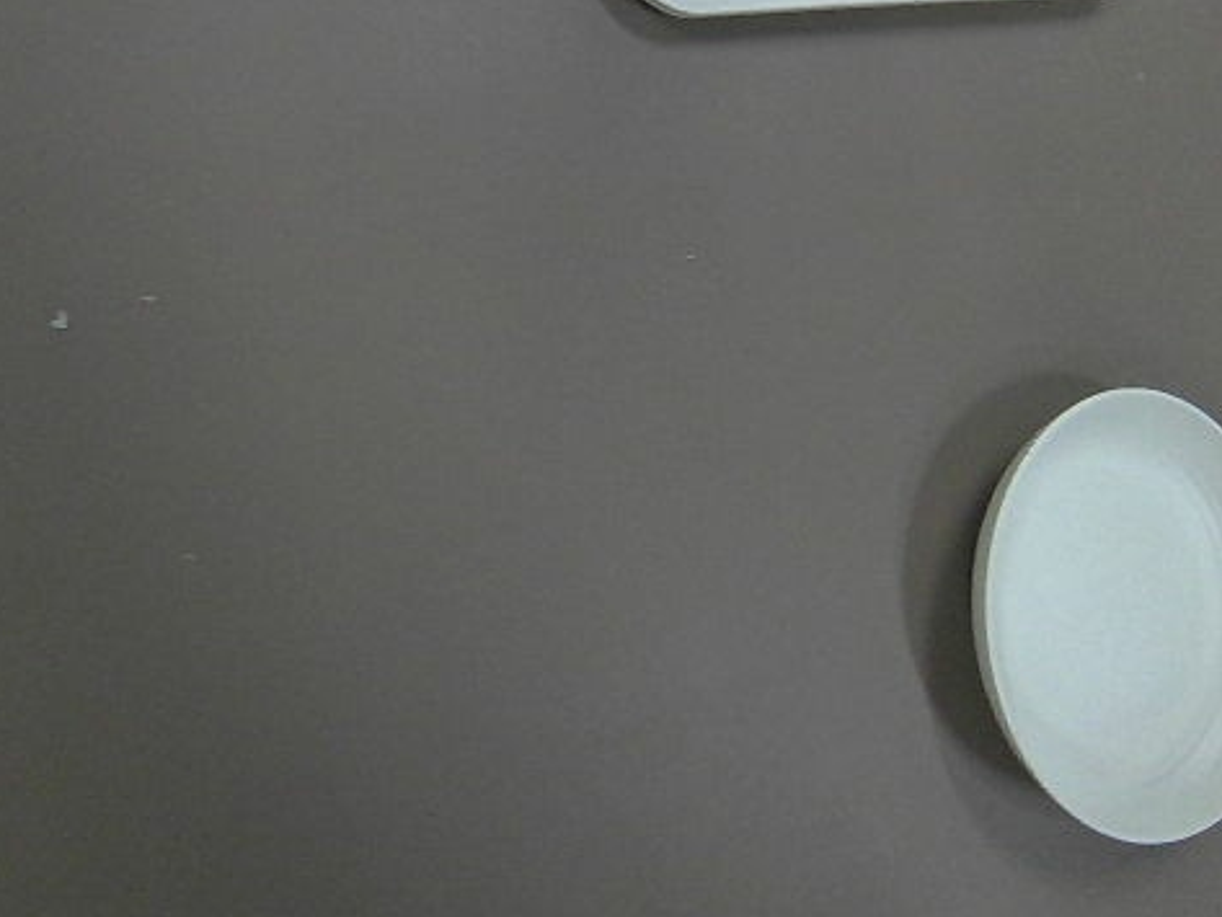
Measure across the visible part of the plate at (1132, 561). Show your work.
True span ≈ 19.7 cm
Edges: (1136, 391), (1136, 840)
Apparent span = 840 - 391 = 449 px
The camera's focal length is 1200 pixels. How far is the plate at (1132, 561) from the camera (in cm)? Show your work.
Distance = focal length * true span / apparent span = 1200 * 19.7 / 449 = 52.7 cm
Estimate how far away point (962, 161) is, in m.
0.555
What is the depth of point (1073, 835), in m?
0.535
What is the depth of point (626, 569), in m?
0.458
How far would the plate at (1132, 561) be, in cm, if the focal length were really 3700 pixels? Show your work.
Distance = focal length * true span / apparent span = 3700 * 19.7 / 449 = 162.3 cm
